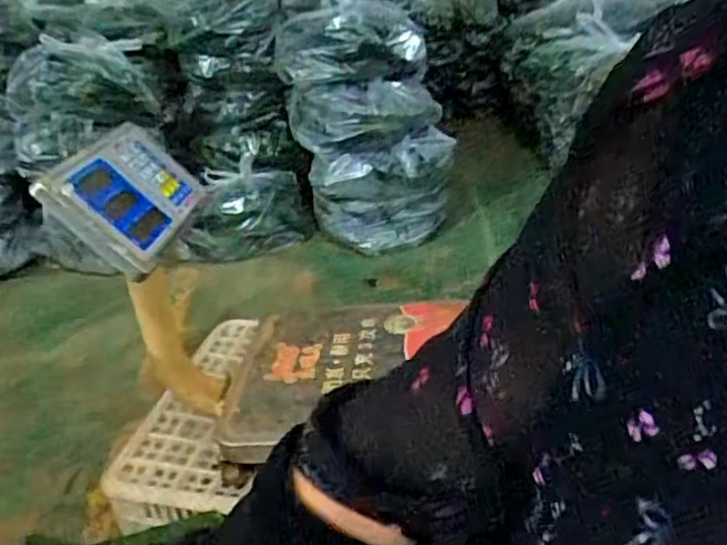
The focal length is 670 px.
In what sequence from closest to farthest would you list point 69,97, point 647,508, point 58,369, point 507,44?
point 647,508, point 58,369, point 69,97, point 507,44

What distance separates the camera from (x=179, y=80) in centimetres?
193.7

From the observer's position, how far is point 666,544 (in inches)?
8.67

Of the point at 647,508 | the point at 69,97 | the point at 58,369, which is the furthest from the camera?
the point at 69,97

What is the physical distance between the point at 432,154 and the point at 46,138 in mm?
985

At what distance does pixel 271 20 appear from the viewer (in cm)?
207.8

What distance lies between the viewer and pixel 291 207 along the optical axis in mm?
1869

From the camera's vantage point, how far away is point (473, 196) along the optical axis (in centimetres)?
191.2

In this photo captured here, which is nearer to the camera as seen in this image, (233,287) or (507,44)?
(233,287)

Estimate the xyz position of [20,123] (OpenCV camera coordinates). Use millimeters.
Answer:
(-841, -366, 1660)

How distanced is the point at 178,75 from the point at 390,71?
0.64 meters

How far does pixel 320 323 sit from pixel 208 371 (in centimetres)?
20.3

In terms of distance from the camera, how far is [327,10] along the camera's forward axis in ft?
5.95

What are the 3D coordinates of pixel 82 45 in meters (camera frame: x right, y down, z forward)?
(-0.697, -0.565, 1.677)

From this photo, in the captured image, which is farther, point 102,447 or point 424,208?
point 424,208

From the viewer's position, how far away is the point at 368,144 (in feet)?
5.69

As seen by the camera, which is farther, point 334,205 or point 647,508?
point 334,205

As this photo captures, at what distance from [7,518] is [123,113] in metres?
1.08

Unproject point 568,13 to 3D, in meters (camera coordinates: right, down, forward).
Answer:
(0.719, -0.909, 2.354)

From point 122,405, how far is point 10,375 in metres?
0.29

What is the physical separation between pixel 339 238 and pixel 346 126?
286mm

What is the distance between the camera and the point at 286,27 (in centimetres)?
183.3

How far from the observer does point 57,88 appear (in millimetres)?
1615
